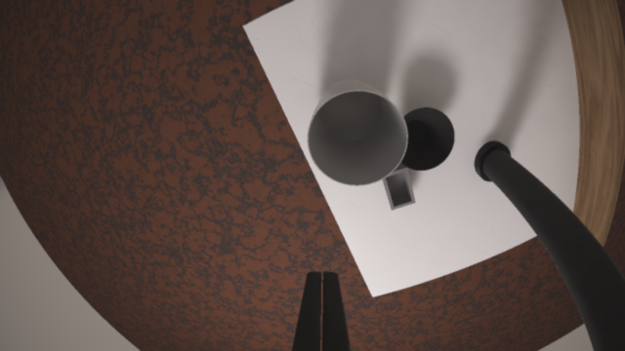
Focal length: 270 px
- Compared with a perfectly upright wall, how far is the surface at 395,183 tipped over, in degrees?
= 90
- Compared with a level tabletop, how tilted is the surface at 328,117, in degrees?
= 0
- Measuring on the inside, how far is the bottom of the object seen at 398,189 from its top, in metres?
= 0.031
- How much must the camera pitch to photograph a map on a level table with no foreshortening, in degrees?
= 26
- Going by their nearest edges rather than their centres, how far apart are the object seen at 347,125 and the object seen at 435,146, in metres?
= 0.011
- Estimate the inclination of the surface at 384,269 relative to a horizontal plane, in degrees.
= 0
